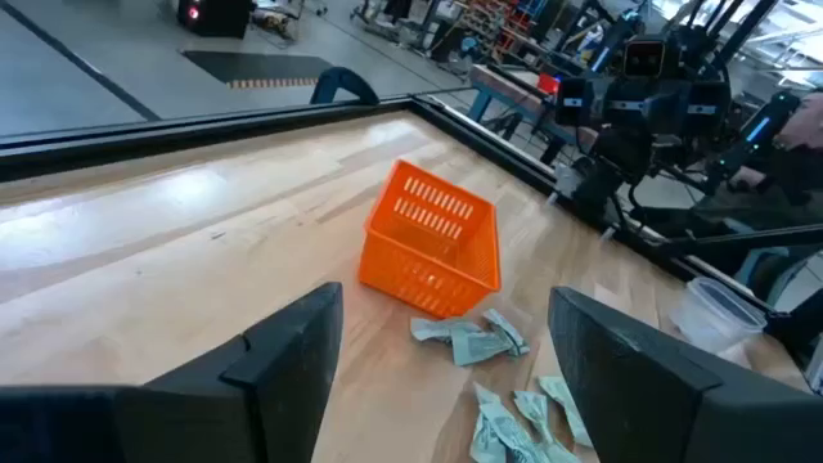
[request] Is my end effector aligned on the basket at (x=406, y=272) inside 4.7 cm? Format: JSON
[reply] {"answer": false}
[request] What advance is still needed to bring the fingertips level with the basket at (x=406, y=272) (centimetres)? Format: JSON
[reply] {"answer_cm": 18.9}
